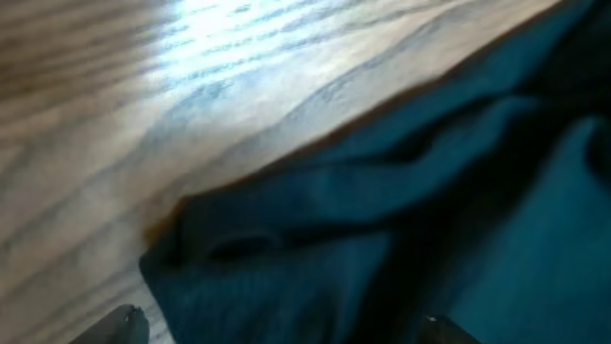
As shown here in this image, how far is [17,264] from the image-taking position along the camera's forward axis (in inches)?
5.57

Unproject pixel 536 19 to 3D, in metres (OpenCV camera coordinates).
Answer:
(0.077, -0.051, 0.169)

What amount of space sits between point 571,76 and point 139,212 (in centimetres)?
14.9

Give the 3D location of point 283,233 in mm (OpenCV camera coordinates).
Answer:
(-7, 18, 152)

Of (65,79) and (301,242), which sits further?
(301,242)

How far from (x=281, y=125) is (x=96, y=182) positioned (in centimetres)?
5.7

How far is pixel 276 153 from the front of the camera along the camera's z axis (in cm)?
15.6

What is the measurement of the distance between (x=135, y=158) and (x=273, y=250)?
0.159ft

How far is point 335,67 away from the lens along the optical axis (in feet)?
0.500

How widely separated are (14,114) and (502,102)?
0.147 m

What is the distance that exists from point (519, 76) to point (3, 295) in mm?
176

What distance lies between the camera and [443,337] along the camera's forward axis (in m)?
0.084

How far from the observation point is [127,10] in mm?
129

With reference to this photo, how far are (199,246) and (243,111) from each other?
4.1 centimetres

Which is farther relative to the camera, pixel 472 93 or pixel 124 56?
pixel 472 93

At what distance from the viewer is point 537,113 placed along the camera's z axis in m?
0.167

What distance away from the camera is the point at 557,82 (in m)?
0.173

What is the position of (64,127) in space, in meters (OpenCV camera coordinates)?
(-0.066, -0.012, 0.134)

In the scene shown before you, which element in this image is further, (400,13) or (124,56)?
(400,13)

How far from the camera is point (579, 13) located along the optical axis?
0.565 feet

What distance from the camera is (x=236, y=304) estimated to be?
13.7 cm
